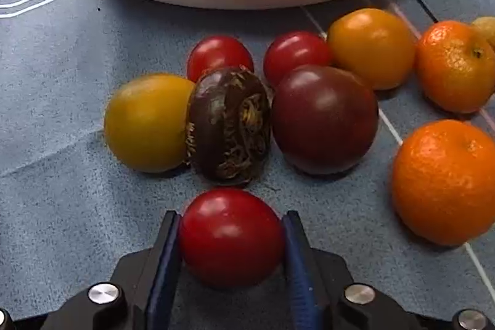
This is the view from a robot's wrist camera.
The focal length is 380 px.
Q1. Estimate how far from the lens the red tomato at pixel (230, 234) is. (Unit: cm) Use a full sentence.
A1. The red tomato at pixel (230, 234) has a depth from the camera of 10.2 cm.

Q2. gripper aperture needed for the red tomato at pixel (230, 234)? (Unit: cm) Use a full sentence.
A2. The physical width of the red tomato at pixel (230, 234) comes out to 3.1 cm.

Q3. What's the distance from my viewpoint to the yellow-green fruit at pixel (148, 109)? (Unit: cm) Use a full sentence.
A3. The yellow-green fruit at pixel (148, 109) has a depth from the camera of 13.0 cm.

